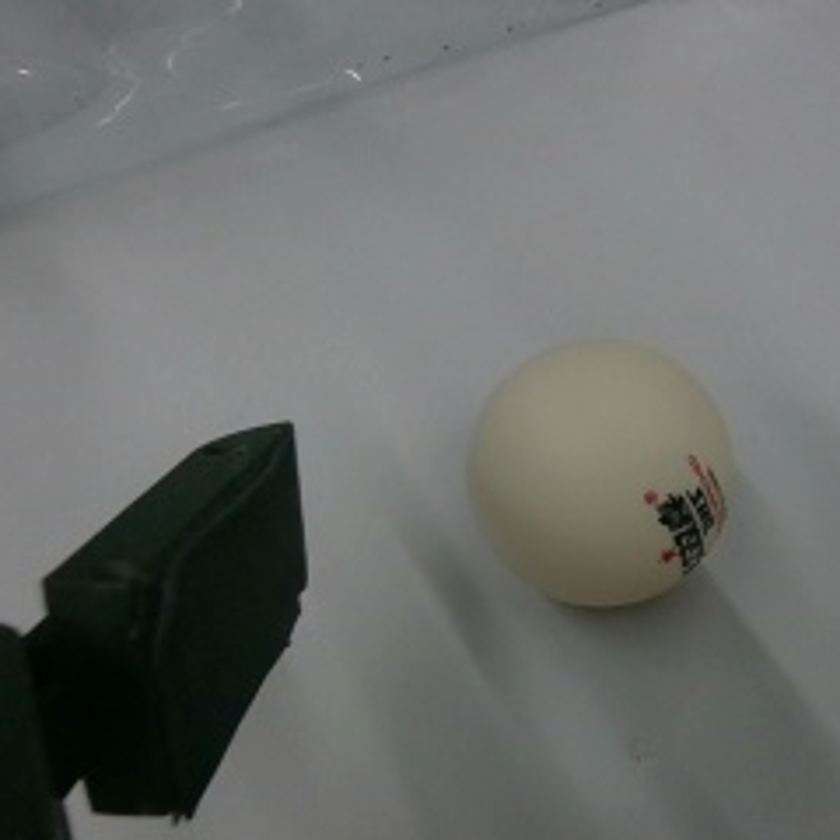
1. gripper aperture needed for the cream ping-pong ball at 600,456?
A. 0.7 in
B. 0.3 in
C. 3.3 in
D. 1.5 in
D
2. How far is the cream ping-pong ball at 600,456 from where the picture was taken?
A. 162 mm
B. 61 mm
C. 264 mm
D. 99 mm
D
